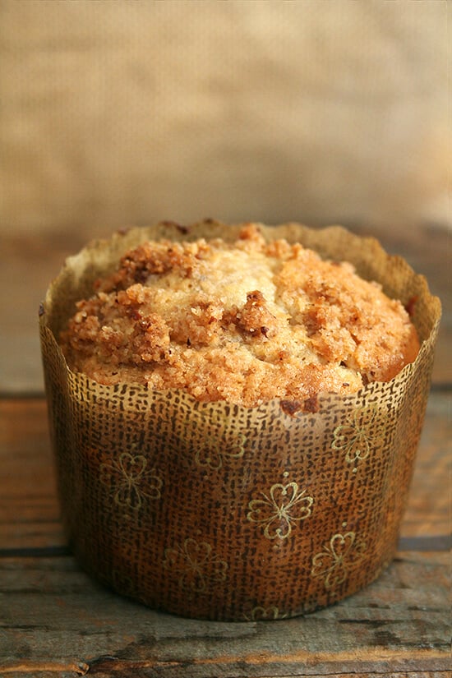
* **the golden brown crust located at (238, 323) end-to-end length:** 0.066 meters
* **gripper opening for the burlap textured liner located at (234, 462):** 0.074 meters
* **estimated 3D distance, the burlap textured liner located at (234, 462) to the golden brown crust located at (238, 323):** 0.028 meters
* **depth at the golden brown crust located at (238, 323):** 0.252 meters
